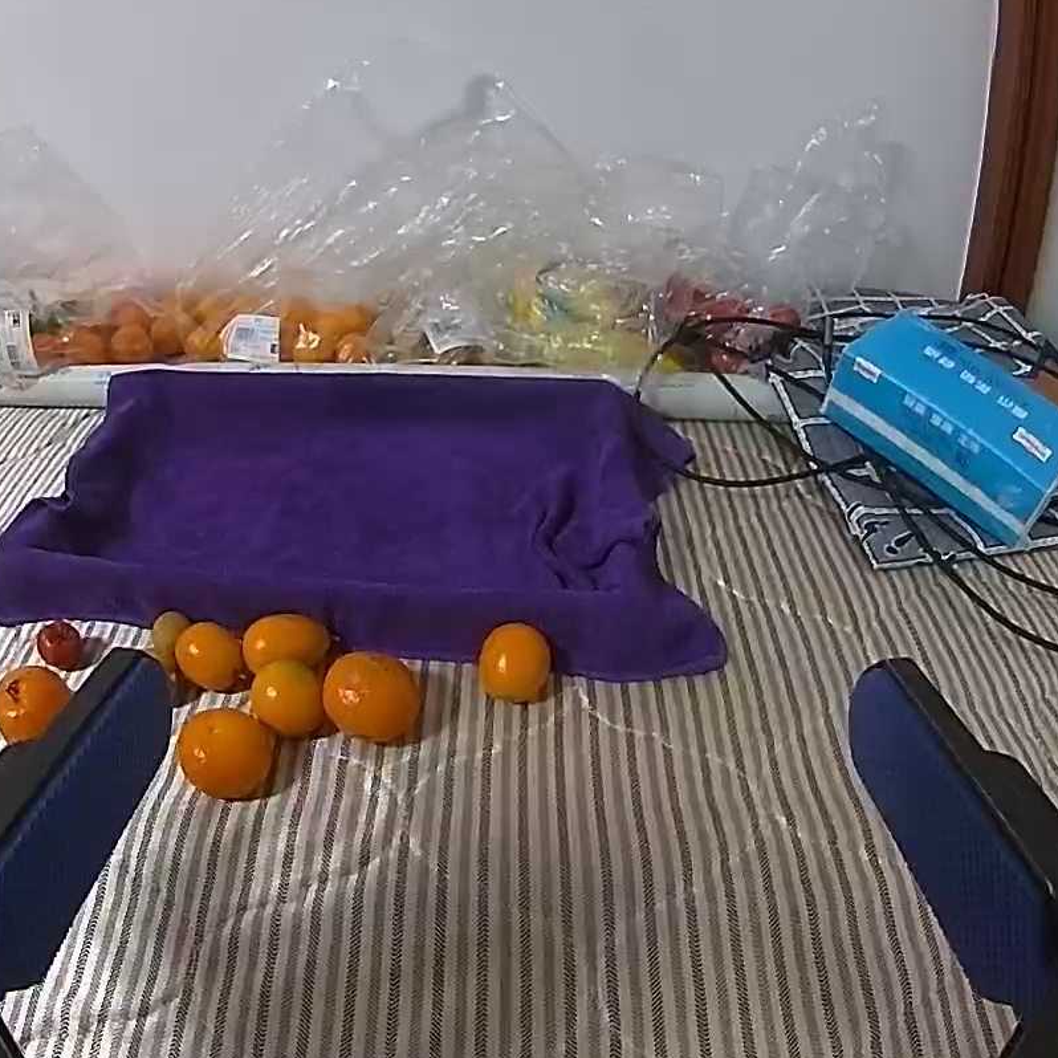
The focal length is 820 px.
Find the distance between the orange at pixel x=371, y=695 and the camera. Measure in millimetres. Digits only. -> 332
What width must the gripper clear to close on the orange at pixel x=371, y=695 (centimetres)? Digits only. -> 4.2
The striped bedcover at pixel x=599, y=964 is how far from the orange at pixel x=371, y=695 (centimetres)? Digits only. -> 14.7
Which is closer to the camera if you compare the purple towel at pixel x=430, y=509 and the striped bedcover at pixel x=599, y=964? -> striped bedcover
